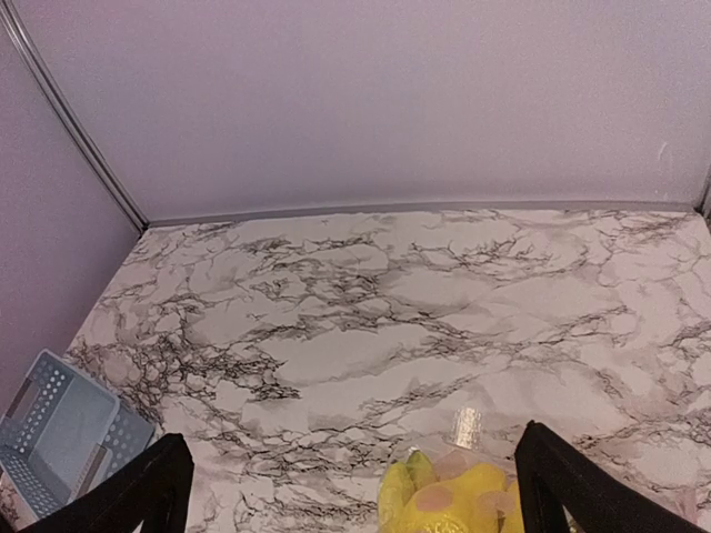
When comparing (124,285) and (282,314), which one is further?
(124,285)

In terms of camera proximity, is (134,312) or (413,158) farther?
(134,312)

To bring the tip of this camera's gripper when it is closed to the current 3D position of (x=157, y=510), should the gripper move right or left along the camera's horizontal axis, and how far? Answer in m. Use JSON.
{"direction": "left", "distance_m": 0.051}

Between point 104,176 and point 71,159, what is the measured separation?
98 millimetres

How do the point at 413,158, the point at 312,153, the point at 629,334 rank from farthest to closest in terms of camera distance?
1. the point at 312,153
2. the point at 413,158
3. the point at 629,334

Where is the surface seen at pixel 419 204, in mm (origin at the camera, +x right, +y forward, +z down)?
(115, 600, -94)

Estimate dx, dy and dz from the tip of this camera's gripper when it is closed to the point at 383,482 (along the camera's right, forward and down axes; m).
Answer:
(0.027, 0.177, 0.124)

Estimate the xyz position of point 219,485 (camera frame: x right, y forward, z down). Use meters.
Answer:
(-0.146, 0.371, 0.254)

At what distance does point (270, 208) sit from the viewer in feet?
2.40

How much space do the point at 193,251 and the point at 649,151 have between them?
2.621ft

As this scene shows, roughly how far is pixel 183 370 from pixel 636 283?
2.041ft

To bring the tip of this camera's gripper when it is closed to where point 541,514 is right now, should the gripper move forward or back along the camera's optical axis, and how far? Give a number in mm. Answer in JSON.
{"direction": "back", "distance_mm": 18}

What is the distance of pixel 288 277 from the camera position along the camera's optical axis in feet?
1.88

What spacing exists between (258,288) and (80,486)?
0.38 metres

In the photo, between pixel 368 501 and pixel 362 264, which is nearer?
pixel 368 501

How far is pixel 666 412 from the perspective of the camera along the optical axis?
10.89 inches

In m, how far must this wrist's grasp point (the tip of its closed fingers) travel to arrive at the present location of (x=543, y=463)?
0.05

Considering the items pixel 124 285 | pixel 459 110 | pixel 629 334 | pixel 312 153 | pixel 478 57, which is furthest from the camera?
pixel 124 285

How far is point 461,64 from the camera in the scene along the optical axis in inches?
17.17

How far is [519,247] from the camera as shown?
1.583 feet

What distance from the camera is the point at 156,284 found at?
66.7 centimetres

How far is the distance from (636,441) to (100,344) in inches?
31.82

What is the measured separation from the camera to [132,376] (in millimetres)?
523

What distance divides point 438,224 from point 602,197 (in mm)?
269

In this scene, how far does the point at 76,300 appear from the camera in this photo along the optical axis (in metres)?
0.72

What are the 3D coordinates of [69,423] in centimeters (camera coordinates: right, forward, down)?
(-46.5, 48.5, 26.8)

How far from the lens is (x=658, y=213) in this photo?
1.437ft
